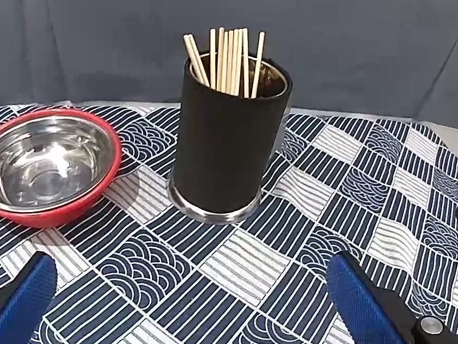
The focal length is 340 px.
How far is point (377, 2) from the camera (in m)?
0.433
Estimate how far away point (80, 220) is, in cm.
36.3
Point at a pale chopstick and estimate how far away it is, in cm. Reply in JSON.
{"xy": [252, 84], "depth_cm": 35.5}
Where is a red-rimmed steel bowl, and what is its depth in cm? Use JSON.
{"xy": [44, 167], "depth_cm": 39.3}
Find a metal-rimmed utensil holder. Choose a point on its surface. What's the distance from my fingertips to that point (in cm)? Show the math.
Where the fingertips would meet: at (188, 247), depth ≈ 13.1 cm
Metal-rimmed utensil holder: at (225, 138), depth ≈ 31.2 cm
Forward = object depth − fingertip depth = 31.2 − 13.1 = 18.1 cm
Right of the fingertips ≈ 3.4 cm
Down from the fingertips ≈ -5.5 cm
Distance = √(forward² + right² + down²) = √(18.1² + 3.4² + (-5.5)²) = 19.2 cm
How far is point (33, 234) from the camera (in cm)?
33.9
